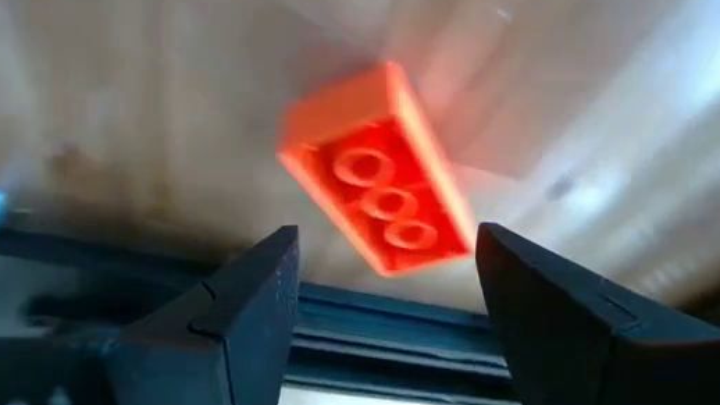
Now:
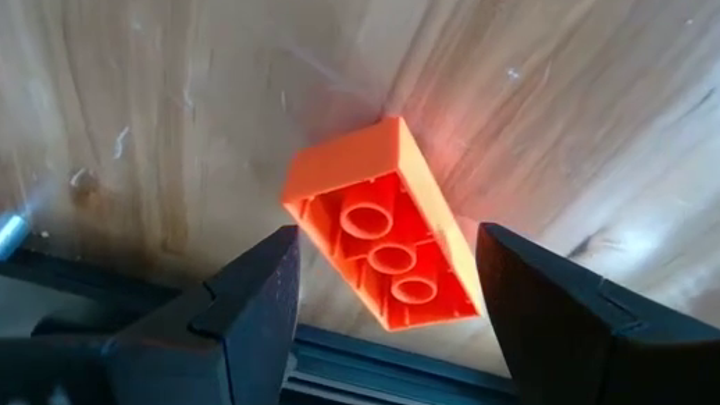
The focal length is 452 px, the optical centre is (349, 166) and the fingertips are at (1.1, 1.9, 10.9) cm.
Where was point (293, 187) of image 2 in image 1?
[286, 139]
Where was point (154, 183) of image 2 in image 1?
[139, 147]
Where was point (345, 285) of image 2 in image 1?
[341, 235]
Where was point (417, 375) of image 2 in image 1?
[407, 319]
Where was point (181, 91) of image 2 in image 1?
[162, 49]
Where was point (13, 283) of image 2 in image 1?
[0, 260]
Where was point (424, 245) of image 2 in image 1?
[419, 188]
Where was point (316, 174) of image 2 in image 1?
[309, 124]
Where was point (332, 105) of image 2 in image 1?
[323, 53]
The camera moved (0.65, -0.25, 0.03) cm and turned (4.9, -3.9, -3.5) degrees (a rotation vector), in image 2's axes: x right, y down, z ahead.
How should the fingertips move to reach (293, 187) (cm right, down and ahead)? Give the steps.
Same point in image 1: (286, 139)
Lens distortion: small
Corrected for the turn = (286, 139) rotated by (-4.9, 3.9, 3.5) degrees = (318, 175)
Shift in x = 318 − 293 = 25 px
Pixels from centre = 318 − 349 = -31 px
Depth = (focal length × move right − pixels from centre × move ahead) / shift = (452 × 0.65 − (-31) × 0.03) / 25 = (293.8 − (-0.93)) / 25 = 294.73 / 25 = 11.8 cm
Right of the camera = (x − centre x) × depth / focal length = (293 − 349) × 11.8 / 452 = -1.5 cm
Down from the camera = (y − centre y) × depth / focal length = (187 − 166) × 11.8 / 452 = 0.5 cm
From the fingertips = (right, down, depth) − fingertips = (-1.5, 0.5, 11.8) − (1.1, 1.9, 10.9) = (-2.6, -1.4, 0.9) cm
Between the fingers? maybe
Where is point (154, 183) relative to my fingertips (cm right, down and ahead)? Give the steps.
Same point in image 1: (139, 147)
Lens distortion: small
Corrected for the turn = (139, 147) rotated by (-4.9, 3.9, 3.5) degrees = (176, 174)
Shift in x = 176 − 154 = 22 px
Pixels from centre = 176 − 349 = -173 px
Depth = (focal length × move right − pixels from centre × move ahead) / shift = (452 × 0.65 − (-173) × 0.03) / 22 = (293.8 − (-5.19)) / 22 = 298.99 / 22 = 13.6 cm
Right of the camera = (x − centre x) × depth / focal length = (154 − 349) × 13.6 / 452 = -5.9 cm
Down from the camera = (y − centre y) × depth / focal length = (183 − 166) × 13.6 / 452 = 0.5 cm
From the fingertips = (right, down, depth) − fingertips = (-5.9, 0.5, 13.6) − (1.1, 1.9, 10.9) = (-7.0, -1.4, 2.7) cm
Between the fingers? no
